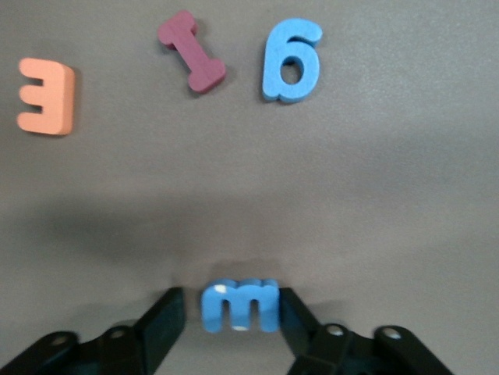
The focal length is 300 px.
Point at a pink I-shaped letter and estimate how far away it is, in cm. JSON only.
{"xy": [177, 31], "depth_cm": 12.9}
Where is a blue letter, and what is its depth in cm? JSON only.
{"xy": [291, 41], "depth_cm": 13.1}
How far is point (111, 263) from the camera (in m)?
0.152
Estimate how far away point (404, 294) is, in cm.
14.8
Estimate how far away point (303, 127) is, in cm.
14.0
